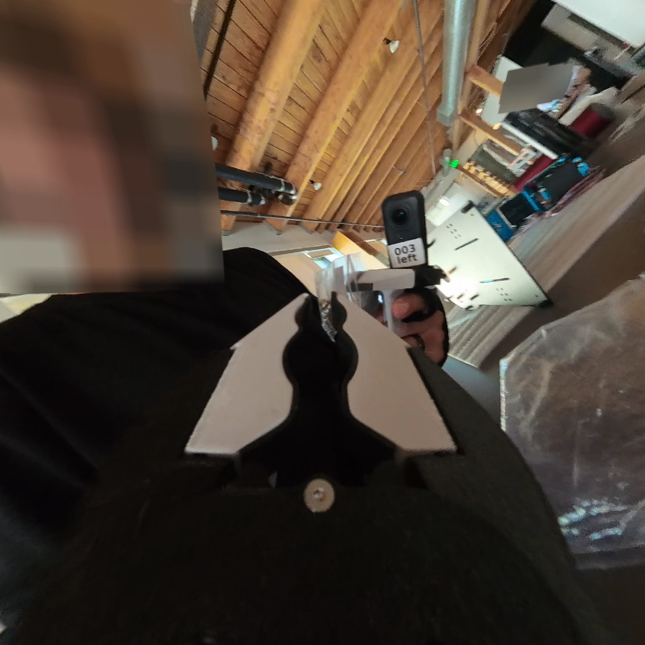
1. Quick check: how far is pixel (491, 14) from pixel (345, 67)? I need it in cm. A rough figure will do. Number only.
413
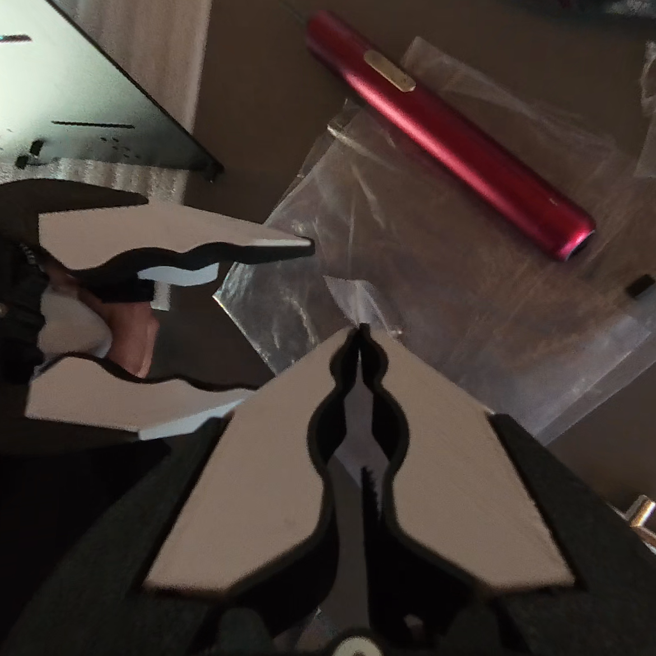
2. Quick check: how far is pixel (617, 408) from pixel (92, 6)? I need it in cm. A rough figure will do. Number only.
41
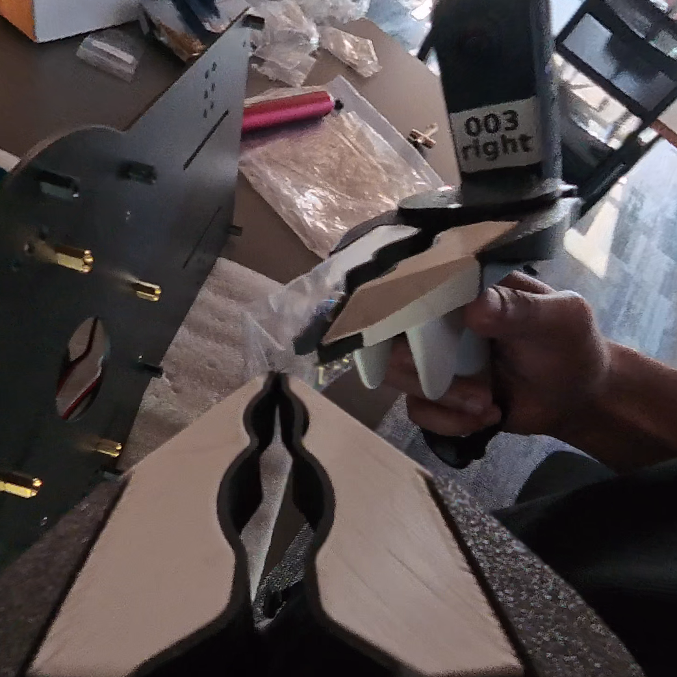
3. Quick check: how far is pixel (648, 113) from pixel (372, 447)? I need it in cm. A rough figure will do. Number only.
234
